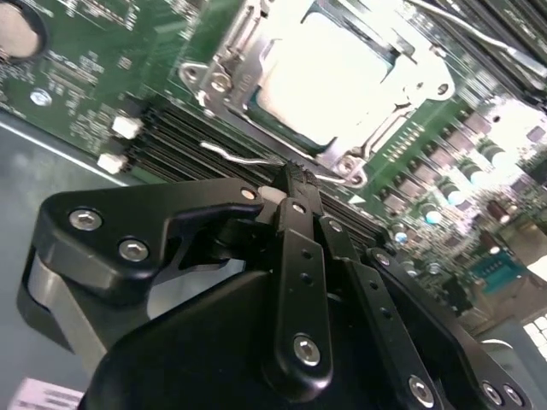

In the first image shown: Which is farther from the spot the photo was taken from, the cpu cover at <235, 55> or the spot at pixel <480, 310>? the spot at pixel <480, 310>
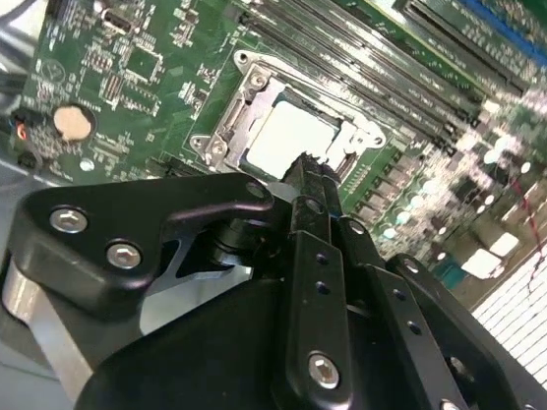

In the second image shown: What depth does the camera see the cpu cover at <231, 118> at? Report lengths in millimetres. approximately 222mm
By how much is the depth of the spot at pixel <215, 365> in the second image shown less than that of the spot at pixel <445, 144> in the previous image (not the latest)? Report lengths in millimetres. 97mm
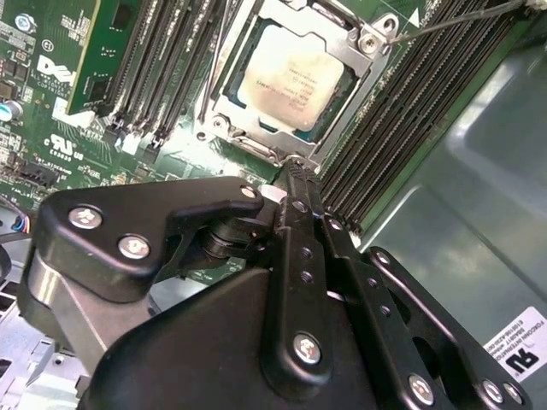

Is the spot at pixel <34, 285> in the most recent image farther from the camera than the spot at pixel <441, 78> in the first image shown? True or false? false
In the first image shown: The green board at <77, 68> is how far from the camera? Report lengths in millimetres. approximately 144mm
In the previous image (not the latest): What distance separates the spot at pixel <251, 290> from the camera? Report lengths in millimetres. approximately 82mm
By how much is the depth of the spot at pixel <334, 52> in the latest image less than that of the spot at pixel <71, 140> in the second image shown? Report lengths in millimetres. 69mm
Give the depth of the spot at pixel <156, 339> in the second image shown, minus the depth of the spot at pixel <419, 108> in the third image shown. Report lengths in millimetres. -118mm
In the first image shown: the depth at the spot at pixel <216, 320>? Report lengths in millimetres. approximately 68mm
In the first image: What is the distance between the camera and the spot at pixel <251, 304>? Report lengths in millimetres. approximately 76mm
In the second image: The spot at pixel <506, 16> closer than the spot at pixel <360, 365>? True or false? false
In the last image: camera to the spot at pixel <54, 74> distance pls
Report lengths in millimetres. approximately 166mm
